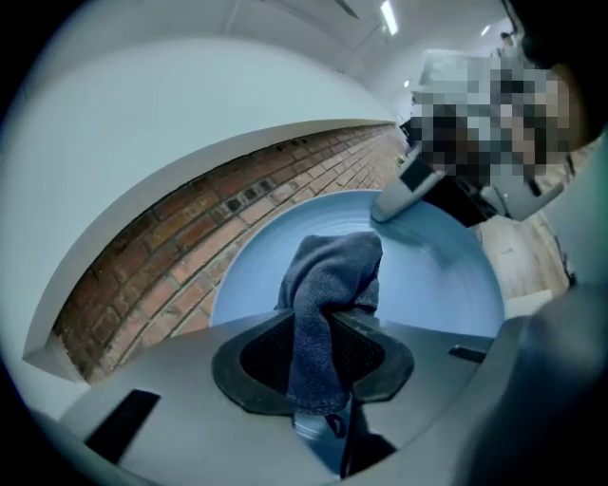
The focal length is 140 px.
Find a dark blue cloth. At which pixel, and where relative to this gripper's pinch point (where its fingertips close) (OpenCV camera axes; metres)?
(332, 271), offset (0.013, -0.031, -0.002)

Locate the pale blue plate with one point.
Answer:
(446, 286)

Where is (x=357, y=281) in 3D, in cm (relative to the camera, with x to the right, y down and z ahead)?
(4.1, 3.2, 10.8)

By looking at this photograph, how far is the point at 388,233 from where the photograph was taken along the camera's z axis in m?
0.149

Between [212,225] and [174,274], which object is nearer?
[174,274]

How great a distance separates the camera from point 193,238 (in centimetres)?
32.2

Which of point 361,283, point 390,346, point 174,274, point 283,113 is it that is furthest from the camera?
point 283,113

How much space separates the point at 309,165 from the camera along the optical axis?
0.612 metres

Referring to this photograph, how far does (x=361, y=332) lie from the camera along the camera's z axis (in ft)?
0.233

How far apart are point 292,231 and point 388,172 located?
4.628 feet

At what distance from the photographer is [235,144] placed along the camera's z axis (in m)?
0.319

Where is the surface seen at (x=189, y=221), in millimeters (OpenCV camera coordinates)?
(-317, -54, 324)

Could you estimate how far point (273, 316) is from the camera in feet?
0.299

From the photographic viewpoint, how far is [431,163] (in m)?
0.088

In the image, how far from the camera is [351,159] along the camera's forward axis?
2.740 feet

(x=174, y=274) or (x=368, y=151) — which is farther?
(x=368, y=151)

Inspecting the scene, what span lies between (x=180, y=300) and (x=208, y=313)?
0.077m

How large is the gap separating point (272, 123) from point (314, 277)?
0.476 m

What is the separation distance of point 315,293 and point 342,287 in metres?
0.021
